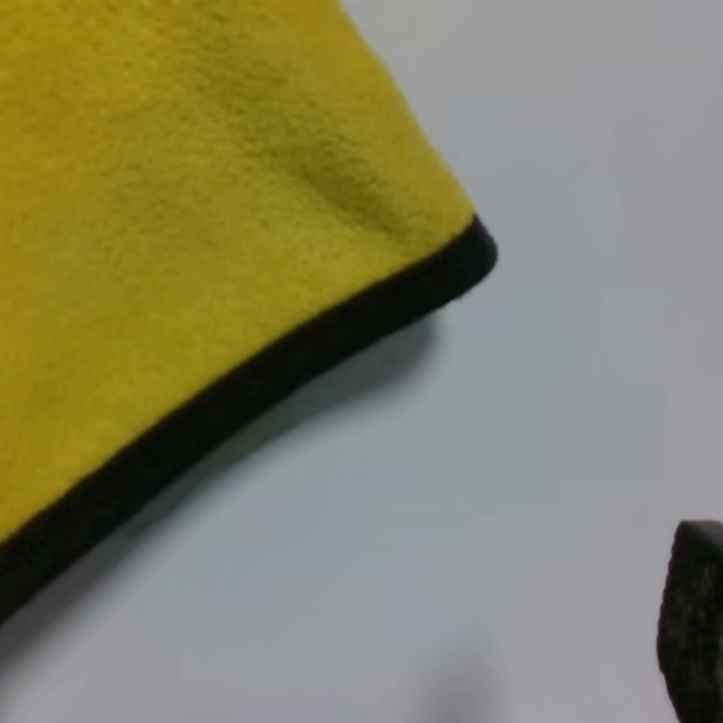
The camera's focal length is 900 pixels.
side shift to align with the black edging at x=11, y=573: Left by 4.5 cm.
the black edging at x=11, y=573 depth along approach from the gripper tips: 2.0 cm.
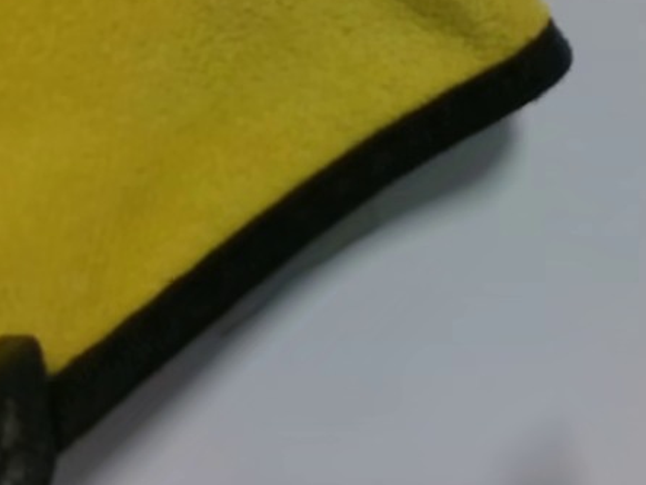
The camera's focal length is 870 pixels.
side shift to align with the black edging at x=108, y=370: Left by 4.4 cm.
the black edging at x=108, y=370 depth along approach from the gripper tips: 2.0 cm.
